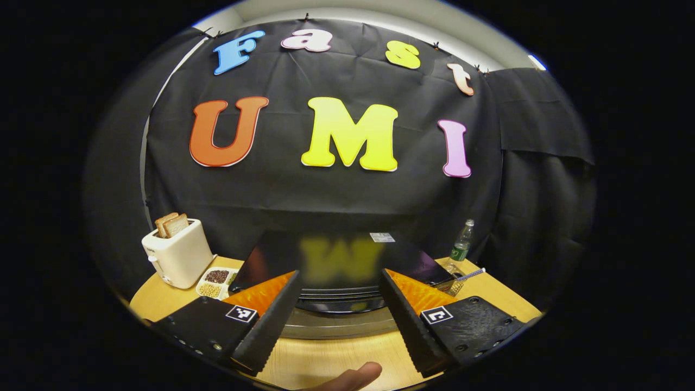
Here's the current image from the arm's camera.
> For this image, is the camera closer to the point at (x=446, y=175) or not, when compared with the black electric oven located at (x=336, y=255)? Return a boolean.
False
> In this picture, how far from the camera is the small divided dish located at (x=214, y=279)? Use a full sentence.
The small divided dish located at (x=214, y=279) has a depth from the camera of 0.298 meters.
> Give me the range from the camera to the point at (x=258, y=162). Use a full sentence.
The image puts the point at (x=258, y=162) at a depth of 0.477 meters.
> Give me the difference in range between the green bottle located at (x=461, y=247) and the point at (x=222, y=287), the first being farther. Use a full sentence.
Behind the point at (x=222, y=287), at a greater camera distance, sits the green bottle located at (x=461, y=247), by 0.139 meters.
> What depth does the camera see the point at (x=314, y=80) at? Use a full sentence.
The point at (x=314, y=80) has a depth from the camera of 0.476 meters.
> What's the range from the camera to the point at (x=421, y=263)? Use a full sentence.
The estimated depth of the point at (x=421, y=263) from the camera is 0.237 meters.
